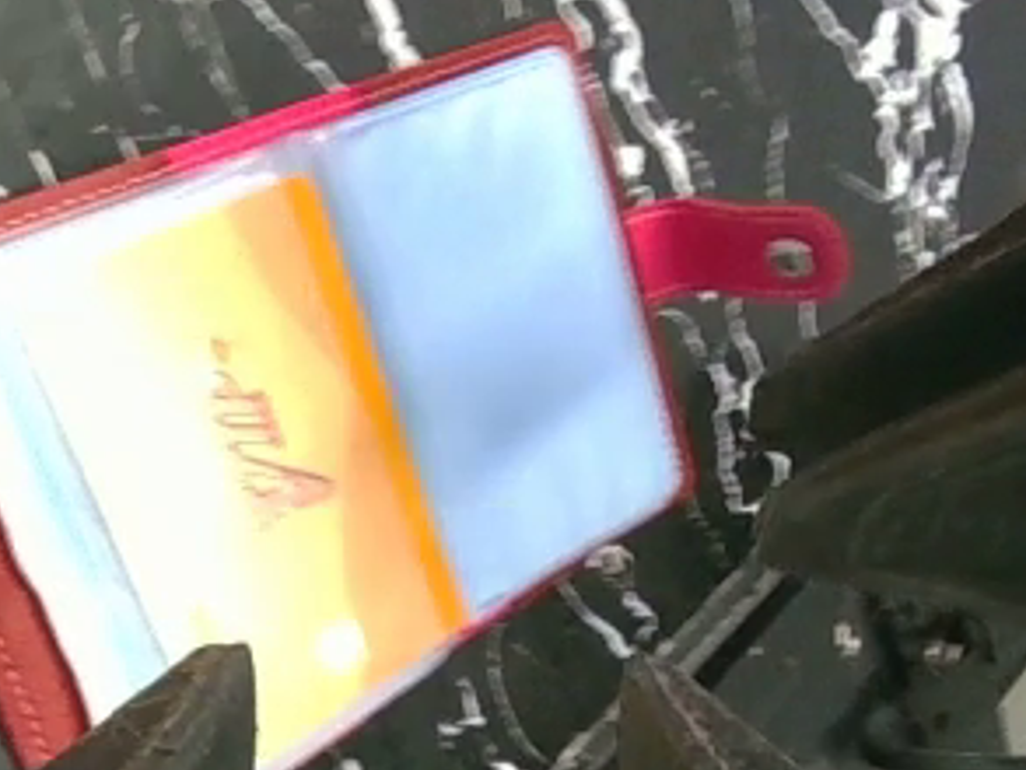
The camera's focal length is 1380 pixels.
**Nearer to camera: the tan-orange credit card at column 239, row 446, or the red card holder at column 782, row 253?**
the tan-orange credit card

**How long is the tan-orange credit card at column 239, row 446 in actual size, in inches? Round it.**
3 inches

